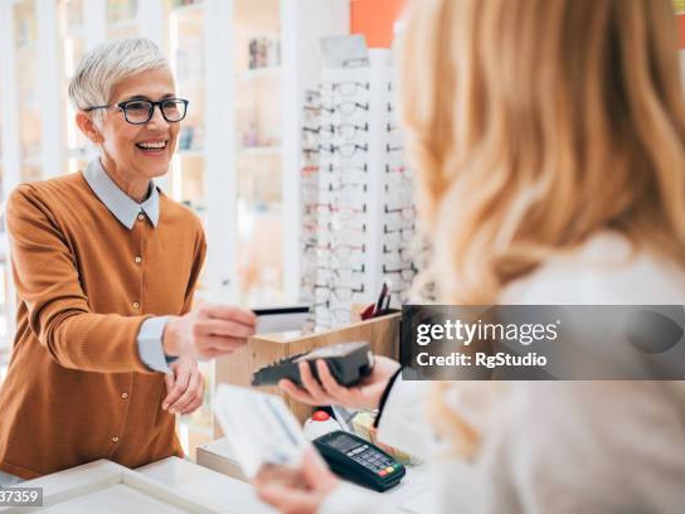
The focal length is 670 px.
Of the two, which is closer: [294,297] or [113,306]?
[113,306]

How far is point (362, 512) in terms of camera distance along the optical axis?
0.68 metres

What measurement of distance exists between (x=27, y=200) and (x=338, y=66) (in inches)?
65.2

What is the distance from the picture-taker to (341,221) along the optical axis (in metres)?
2.87

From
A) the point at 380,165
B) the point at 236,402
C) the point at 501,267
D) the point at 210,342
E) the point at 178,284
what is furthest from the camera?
the point at 380,165

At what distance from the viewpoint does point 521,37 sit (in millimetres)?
612

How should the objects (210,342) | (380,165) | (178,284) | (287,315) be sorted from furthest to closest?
1. (380,165)
2. (178,284)
3. (287,315)
4. (210,342)

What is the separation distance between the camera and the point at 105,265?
1.52 metres

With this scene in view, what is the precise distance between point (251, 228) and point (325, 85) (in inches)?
35.5

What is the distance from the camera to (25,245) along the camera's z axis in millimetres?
1412

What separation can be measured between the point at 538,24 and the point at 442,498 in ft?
1.52

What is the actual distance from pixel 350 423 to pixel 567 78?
3.89 ft

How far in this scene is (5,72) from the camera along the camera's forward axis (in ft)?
14.6

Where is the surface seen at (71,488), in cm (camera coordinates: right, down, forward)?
(-51, 43, 124)

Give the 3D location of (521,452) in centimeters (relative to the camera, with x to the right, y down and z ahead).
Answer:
(15, 16, 56)

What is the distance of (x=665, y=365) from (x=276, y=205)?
279cm

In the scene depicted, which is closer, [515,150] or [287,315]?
[515,150]

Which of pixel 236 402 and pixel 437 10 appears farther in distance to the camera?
pixel 236 402

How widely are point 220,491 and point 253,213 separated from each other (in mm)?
2195

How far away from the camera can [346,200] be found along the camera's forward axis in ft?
9.34

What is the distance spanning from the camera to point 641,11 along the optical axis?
61 centimetres

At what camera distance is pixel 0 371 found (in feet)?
15.3

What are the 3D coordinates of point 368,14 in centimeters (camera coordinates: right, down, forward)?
(13, -119, 329)
